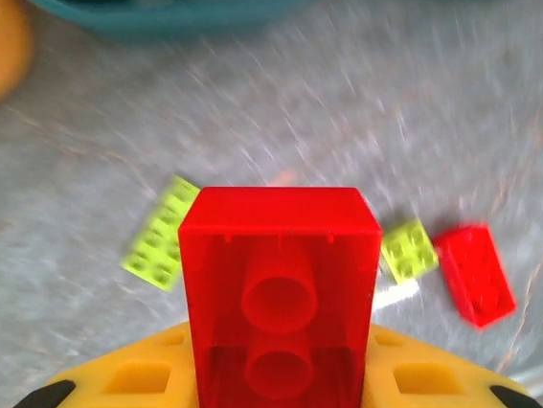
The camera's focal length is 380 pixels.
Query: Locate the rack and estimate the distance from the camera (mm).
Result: not visible
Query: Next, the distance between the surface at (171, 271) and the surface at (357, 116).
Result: 154 millimeters
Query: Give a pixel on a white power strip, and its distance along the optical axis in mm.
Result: not in this picture
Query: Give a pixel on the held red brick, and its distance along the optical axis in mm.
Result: (278, 289), 62 millimeters
